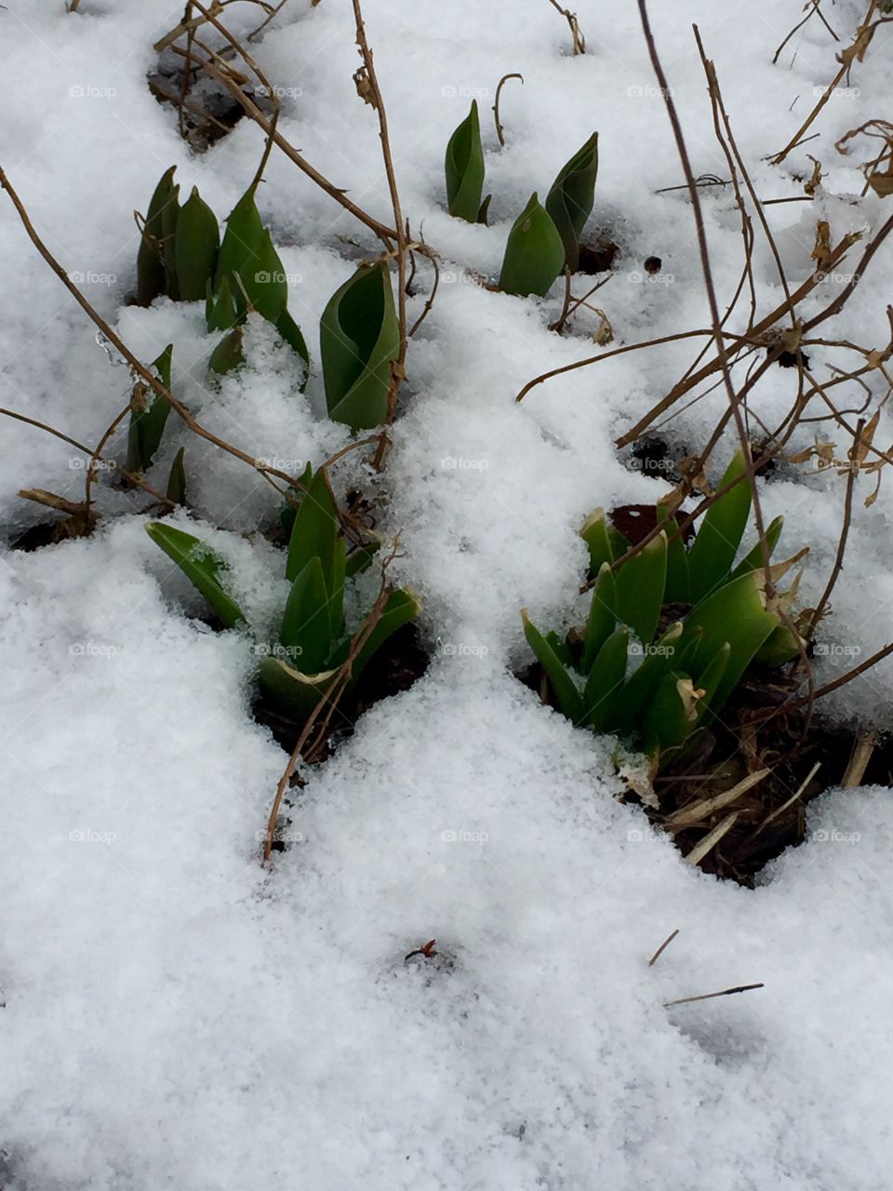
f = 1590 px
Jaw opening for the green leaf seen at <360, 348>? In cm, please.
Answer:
Maybe 4.3cm.
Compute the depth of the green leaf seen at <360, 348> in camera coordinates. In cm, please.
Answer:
The camera is 86.4cm from the green leaf seen at <360, 348>.
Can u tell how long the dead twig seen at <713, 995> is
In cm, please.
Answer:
It comes to about 4.7cm.
